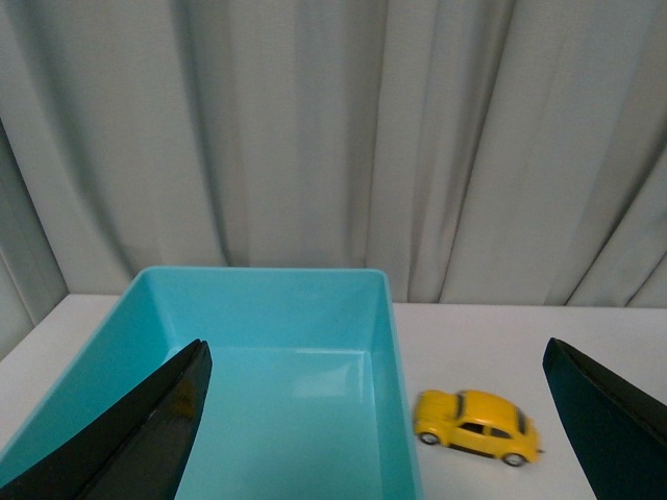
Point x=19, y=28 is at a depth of 34.7 cm.
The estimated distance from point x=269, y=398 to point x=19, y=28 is 38.9 cm.
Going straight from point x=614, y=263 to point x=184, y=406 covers 53.0 cm.
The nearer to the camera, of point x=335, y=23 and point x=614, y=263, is point x=335, y=23.
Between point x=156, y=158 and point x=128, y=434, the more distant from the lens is point x=156, y=158.
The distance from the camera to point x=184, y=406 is 8.6 cm.
